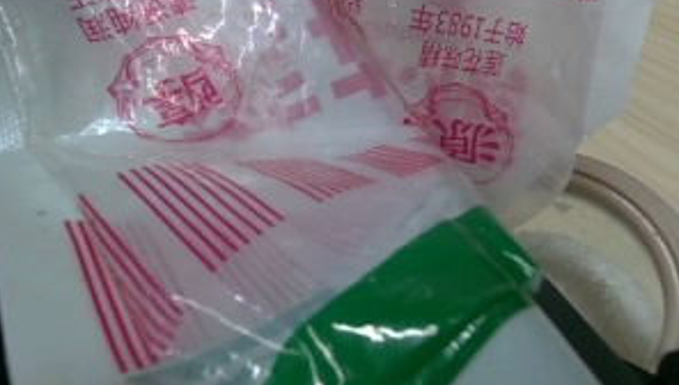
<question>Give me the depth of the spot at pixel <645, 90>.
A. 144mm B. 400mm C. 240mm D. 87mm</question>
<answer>C</answer>
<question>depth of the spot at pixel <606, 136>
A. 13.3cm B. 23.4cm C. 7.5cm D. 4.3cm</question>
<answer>B</answer>
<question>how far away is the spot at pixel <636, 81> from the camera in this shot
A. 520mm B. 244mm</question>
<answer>B</answer>
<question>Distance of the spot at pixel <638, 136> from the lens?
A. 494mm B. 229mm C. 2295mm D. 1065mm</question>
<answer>B</answer>
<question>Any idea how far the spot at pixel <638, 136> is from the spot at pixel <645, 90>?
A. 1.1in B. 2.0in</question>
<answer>A</answer>
